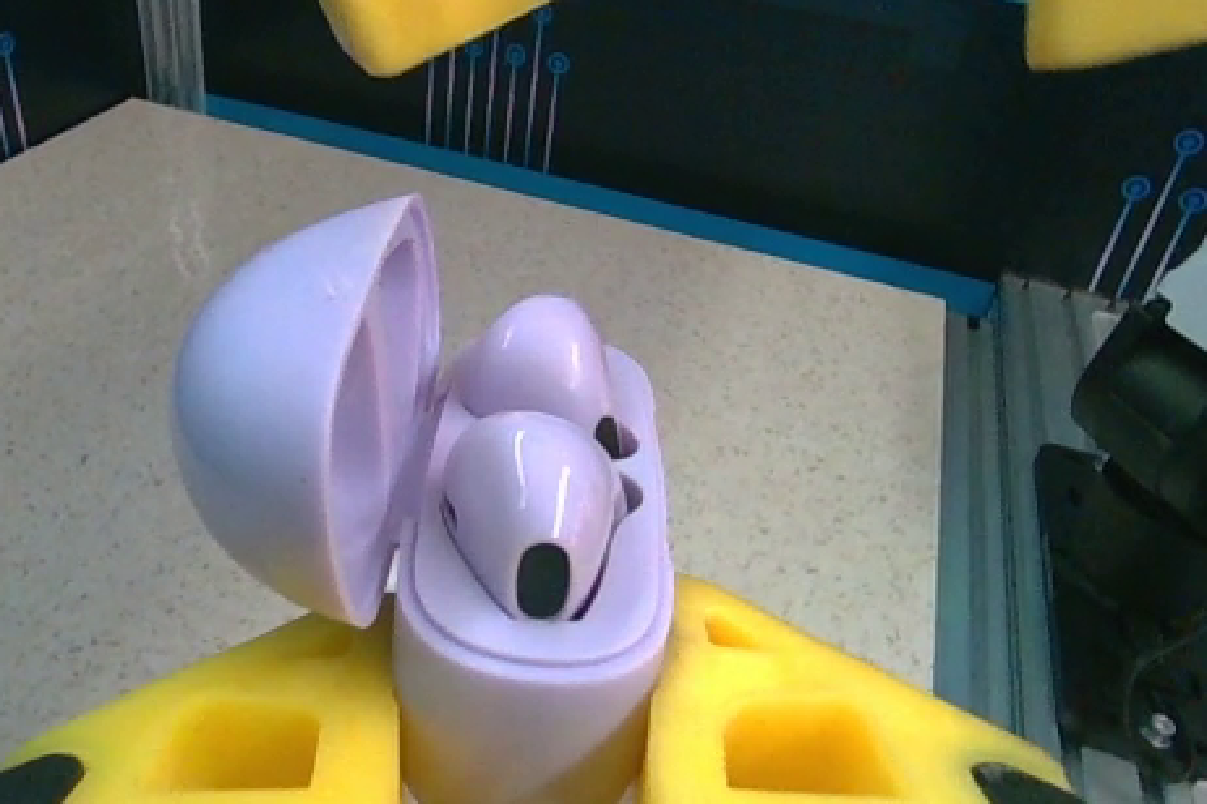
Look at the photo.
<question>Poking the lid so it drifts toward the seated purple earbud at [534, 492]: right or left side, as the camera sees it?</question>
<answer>Left.</answer>
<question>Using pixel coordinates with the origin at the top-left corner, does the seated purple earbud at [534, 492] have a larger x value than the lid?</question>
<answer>Yes.</answer>
